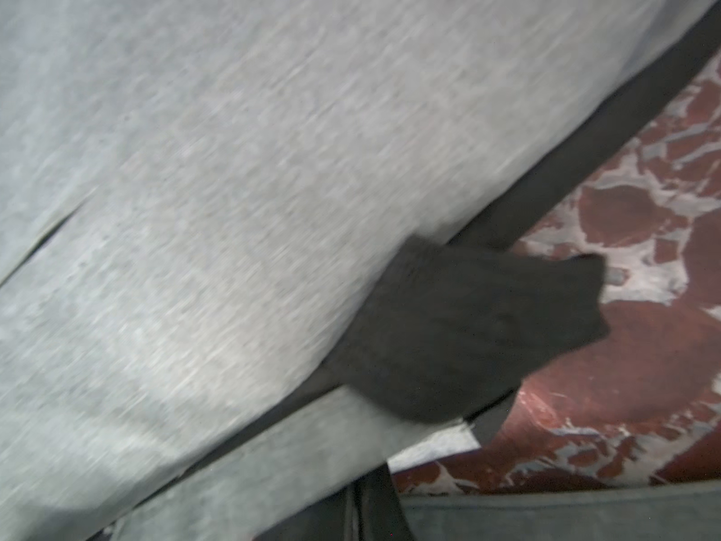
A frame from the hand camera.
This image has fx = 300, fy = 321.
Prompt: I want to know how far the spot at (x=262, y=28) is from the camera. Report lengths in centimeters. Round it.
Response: 7cm

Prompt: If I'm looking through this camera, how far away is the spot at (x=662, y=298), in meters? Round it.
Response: 0.11m

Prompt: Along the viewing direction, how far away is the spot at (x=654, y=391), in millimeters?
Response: 112mm

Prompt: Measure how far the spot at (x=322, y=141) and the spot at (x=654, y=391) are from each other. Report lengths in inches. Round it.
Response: 6in

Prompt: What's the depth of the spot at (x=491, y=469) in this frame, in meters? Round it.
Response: 0.13m

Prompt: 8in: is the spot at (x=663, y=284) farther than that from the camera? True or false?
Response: False

